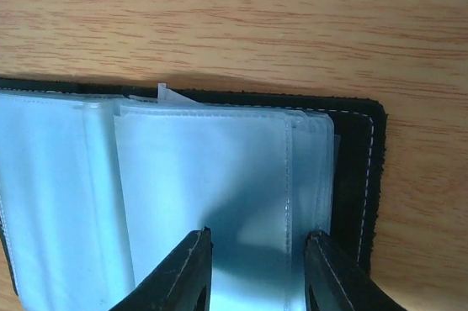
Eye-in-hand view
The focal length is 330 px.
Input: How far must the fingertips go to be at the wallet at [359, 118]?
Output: 47 millimeters.
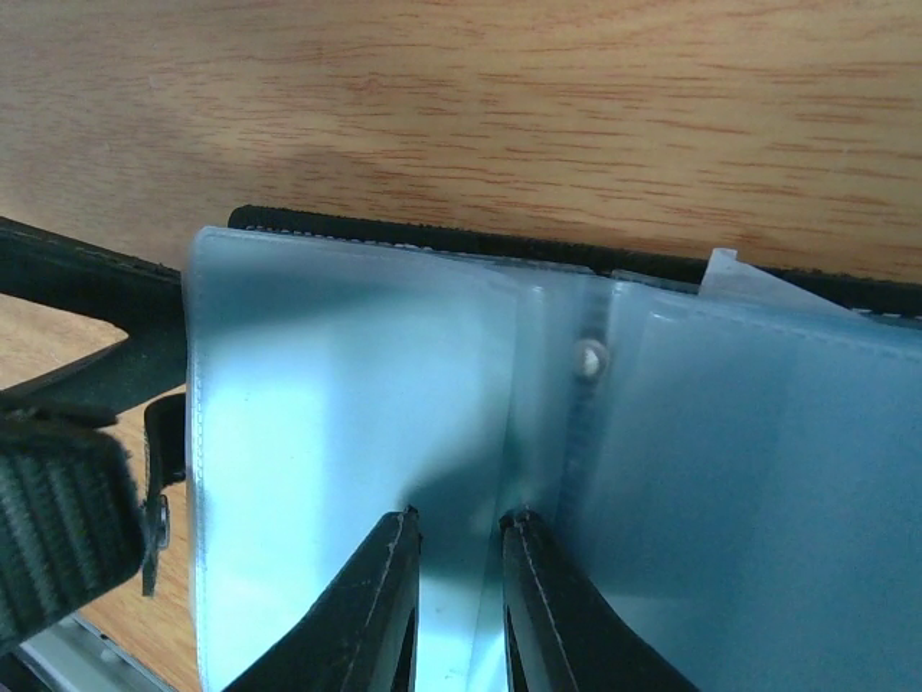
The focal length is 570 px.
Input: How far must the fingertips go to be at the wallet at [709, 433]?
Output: 46 millimeters.
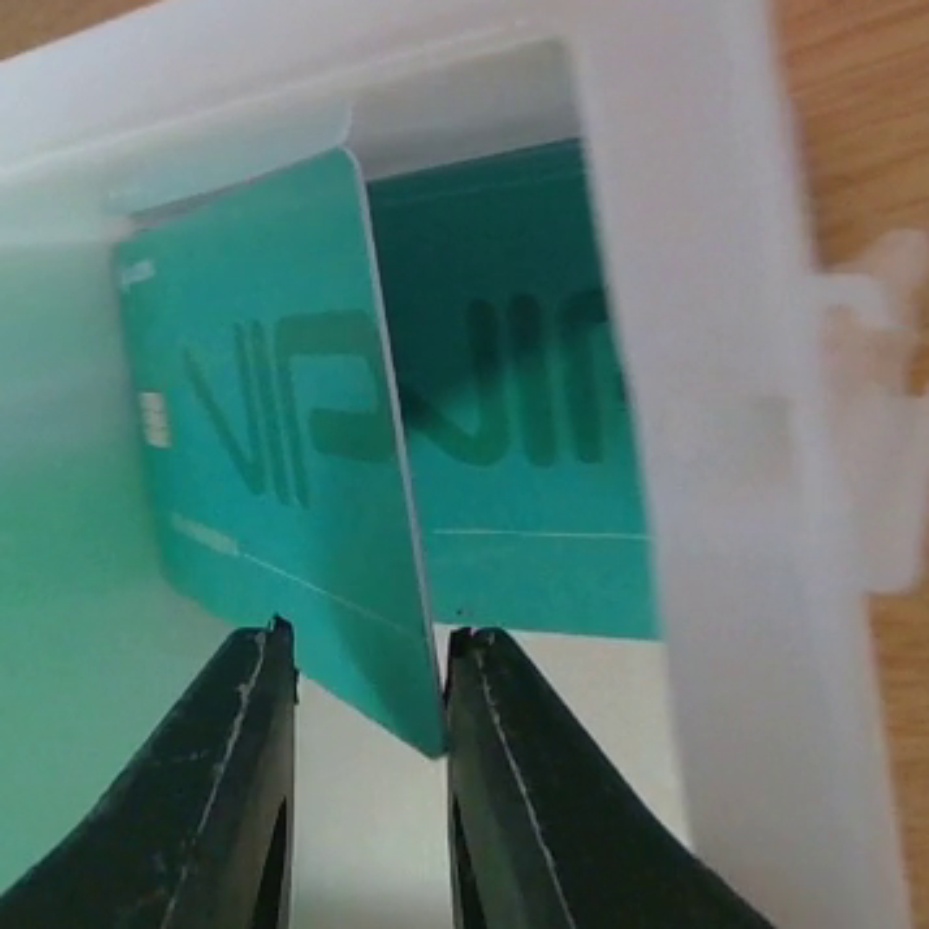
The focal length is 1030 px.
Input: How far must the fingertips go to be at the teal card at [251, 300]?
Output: 45 millimeters.
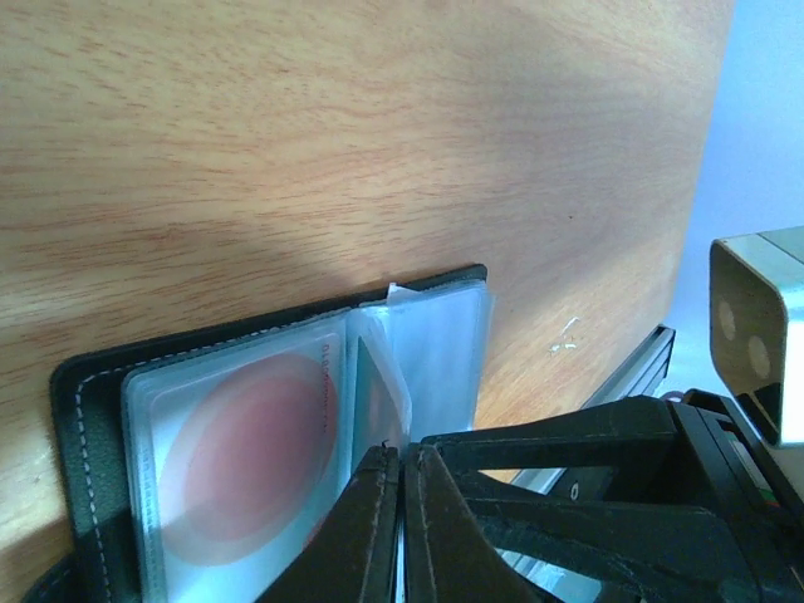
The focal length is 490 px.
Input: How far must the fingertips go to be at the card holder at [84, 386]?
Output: 63 millimeters.
